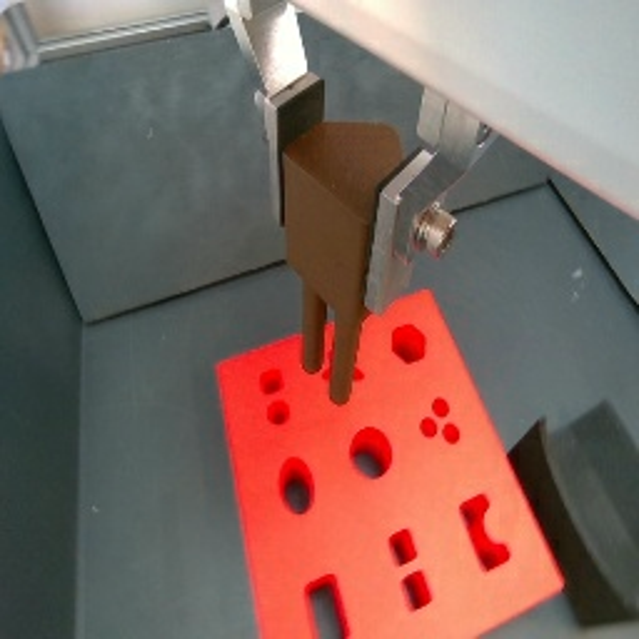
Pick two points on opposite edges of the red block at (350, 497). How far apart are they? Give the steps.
Physical size ≈ 22.6 cm
Edges: (245, 534), (499, 446)
Apparent size = √((499 − 245)² + (534 − 446)²) = 269 px
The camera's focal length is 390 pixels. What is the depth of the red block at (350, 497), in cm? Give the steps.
Depth = focal length × physical size ÷ apparent size = 390 × 22.6 ÷ 269 = 32.8 cm
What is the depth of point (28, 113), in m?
0.399
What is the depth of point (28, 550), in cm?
30.0
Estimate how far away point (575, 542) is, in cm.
31.4
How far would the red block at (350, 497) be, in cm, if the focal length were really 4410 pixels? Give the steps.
Depth = focal length × physical size ÷ apparent size = 4410 × 22.6 ÷ 269 = 370.5 cm
